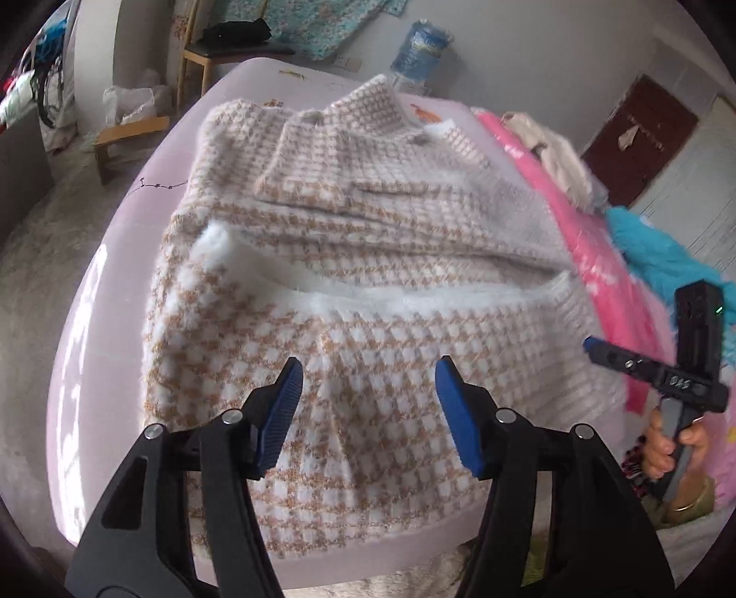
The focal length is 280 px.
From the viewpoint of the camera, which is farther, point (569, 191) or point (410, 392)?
point (569, 191)

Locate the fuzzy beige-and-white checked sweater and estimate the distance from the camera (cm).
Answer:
[368,285], 19.1 cm

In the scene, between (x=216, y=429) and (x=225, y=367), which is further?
(x=225, y=367)

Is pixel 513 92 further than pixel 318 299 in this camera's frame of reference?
Yes

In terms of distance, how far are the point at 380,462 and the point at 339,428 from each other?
29 mm

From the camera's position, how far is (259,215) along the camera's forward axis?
174 millimetres

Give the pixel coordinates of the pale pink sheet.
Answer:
(120,257)

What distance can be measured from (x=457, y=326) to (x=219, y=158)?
220 millimetres

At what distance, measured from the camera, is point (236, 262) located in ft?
0.46

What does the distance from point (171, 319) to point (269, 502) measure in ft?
0.34

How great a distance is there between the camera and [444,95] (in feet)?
5.24

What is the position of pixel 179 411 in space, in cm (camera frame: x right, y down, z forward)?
(-9.5, 5.9, 10.8)

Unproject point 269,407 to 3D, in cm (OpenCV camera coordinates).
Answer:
(-3.2, 3.6, 8.1)

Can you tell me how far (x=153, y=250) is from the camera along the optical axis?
0.513ft

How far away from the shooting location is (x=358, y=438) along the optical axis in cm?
12.7

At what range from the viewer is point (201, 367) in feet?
0.41

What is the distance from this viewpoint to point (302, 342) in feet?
0.48

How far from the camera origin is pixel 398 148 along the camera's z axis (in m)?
0.28

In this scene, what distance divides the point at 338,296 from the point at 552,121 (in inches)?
110.24
